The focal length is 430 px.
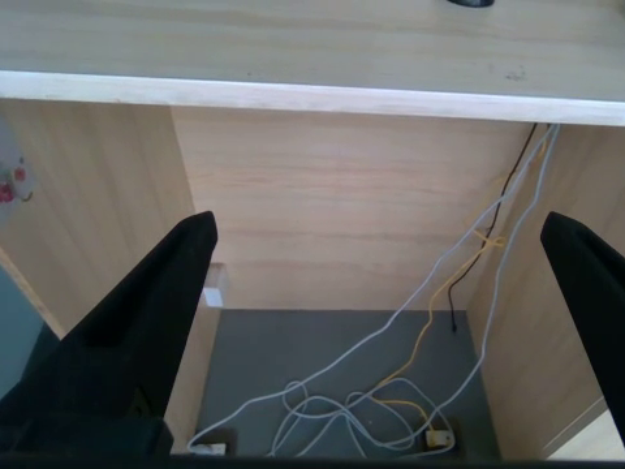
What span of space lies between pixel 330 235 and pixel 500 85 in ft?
2.584

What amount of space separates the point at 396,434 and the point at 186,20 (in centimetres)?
100.4

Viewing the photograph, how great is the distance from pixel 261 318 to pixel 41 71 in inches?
41.38

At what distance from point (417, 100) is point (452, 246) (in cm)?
86.6

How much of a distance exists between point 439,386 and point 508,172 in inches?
22.85

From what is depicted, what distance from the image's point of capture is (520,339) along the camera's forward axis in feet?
2.990

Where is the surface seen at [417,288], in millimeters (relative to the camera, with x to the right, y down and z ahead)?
(296, 154, 1184)

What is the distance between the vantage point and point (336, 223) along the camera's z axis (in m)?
1.016

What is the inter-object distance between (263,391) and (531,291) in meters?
0.705

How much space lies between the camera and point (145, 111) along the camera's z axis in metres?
0.717

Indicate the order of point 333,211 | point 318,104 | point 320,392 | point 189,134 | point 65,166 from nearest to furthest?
point 318,104 → point 65,166 → point 189,134 → point 333,211 → point 320,392

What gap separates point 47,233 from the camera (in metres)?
0.475

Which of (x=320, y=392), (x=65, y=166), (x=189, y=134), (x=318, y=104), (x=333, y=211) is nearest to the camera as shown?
(x=318, y=104)

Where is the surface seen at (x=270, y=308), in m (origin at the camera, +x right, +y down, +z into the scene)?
(-0.119, 0.215, 1.253)

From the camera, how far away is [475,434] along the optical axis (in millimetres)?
1025

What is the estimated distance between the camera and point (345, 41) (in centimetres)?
31.5

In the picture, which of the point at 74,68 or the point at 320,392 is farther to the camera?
the point at 320,392

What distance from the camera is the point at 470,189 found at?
0.938m

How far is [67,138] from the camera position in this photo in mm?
507

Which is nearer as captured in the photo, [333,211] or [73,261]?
[73,261]

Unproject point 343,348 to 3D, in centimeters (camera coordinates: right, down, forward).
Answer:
(8.7, 31.8, 118.2)

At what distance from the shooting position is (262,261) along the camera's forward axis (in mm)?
1113

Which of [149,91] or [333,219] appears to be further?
[333,219]
